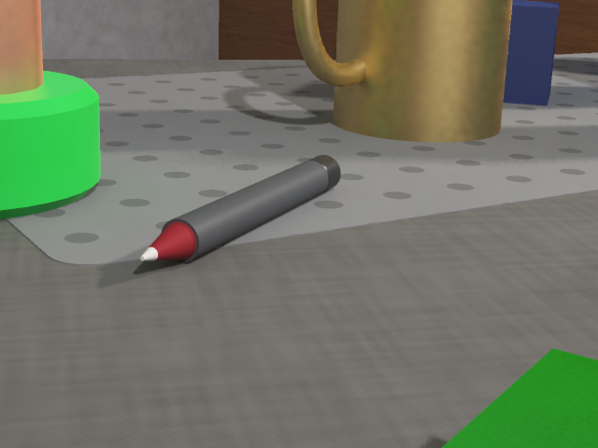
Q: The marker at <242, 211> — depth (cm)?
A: 28.8 cm
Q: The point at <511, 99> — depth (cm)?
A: 53.9 cm
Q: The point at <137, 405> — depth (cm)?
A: 19.2 cm
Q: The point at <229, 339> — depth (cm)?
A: 22.4 cm
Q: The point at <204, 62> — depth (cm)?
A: 65.4 cm
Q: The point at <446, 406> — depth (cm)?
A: 19.6 cm
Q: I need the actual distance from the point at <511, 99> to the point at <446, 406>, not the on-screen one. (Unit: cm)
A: 36.7 cm
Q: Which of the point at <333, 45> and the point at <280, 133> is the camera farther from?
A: The point at <333, 45>
